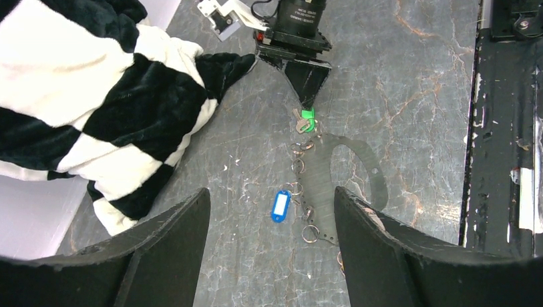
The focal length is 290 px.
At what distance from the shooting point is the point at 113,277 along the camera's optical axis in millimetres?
60

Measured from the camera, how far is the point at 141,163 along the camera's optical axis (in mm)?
460

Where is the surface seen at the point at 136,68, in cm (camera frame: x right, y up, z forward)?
(-20.8, 13.2, 44.7)

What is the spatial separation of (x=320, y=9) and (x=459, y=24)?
9.27 inches

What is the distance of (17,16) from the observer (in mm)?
362

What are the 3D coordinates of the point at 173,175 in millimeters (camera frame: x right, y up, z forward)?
(-184, -41, 546)

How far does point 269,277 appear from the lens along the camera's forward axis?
0.392m

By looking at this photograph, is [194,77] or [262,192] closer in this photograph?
[262,192]

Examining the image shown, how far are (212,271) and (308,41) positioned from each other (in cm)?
35.2

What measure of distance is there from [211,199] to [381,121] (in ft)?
0.972

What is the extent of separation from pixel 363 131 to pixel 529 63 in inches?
8.64

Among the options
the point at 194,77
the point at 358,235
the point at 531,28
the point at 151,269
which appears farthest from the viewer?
the point at 194,77

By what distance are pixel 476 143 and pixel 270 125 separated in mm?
296

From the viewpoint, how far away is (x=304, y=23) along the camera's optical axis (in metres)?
0.356

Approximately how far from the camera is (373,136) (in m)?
0.413

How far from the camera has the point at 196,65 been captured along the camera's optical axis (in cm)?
54.9

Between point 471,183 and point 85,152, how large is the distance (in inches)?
20.80

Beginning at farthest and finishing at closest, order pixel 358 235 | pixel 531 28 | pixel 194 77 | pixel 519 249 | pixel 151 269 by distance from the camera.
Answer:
1. pixel 194 77
2. pixel 531 28
3. pixel 519 249
4. pixel 358 235
5. pixel 151 269

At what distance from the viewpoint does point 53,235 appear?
2.003 feet

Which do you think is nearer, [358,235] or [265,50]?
[358,235]

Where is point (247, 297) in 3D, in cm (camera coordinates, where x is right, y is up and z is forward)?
(-3.3, -19.8, 39.4)

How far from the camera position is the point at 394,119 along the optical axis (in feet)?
1.345

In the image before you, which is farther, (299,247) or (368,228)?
(299,247)
